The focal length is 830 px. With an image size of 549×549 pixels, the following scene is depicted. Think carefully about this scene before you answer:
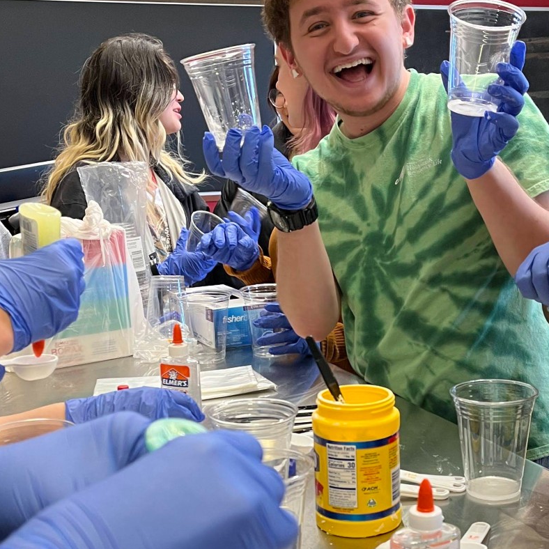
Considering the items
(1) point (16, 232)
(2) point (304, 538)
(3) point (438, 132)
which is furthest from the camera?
(1) point (16, 232)

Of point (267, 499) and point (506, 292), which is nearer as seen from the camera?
point (267, 499)

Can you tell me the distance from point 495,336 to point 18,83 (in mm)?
5099

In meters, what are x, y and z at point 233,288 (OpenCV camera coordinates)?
(-0.13, 0.04, 2.62)

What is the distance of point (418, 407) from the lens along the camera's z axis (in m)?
1.76

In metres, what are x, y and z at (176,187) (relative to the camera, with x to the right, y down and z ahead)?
(-0.47, -0.42, 4.06)

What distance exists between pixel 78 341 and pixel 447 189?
1.10 meters

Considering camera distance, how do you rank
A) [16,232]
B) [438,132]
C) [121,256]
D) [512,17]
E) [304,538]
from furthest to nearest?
[16,232] > [121,256] > [438,132] > [512,17] > [304,538]

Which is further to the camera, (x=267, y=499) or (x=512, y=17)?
(x=512, y=17)

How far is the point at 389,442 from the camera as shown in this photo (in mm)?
1175

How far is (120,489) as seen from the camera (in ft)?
2.00

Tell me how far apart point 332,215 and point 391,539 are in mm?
1057

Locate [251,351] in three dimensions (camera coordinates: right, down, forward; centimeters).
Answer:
(-6, 21, 230)

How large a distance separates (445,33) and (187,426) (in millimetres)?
7050

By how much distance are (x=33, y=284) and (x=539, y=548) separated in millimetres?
928

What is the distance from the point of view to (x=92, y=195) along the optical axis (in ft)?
9.06

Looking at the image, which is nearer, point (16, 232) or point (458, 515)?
point (458, 515)

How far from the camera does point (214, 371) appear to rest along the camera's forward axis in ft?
6.95

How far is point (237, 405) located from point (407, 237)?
60 cm

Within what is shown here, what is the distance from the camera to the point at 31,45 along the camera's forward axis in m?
6.08

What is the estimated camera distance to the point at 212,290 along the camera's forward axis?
2.58 metres

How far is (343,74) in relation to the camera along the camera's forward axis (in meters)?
1.87

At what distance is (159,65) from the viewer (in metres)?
3.76
